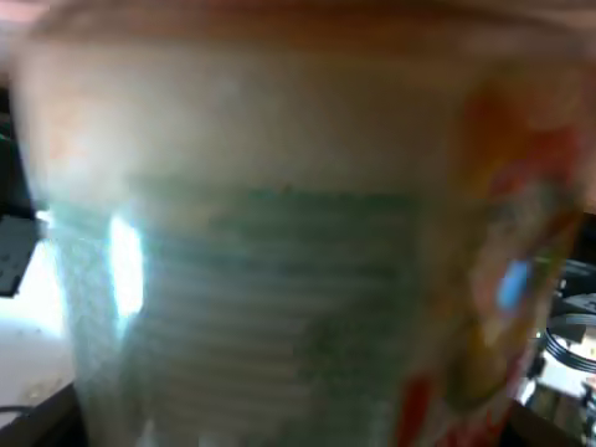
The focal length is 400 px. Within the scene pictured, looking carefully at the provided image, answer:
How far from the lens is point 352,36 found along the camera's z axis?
0.186 ft

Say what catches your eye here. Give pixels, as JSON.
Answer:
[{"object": "cup", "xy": [301, 250]}]

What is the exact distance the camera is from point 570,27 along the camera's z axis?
0.070 metres

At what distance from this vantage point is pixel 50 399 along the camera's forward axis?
2.60 inches

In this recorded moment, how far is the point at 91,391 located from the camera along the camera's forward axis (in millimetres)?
72

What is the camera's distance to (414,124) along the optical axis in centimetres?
5.8

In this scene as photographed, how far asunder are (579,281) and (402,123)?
152 millimetres

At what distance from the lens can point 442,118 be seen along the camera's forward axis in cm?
5.9

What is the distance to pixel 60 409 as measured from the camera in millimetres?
63

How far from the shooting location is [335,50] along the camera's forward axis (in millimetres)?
57

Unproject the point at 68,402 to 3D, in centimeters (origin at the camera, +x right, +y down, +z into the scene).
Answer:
(-3.8, 3.0, 6.5)

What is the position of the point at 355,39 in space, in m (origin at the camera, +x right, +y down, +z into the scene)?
(0.008, -0.026, 0.057)
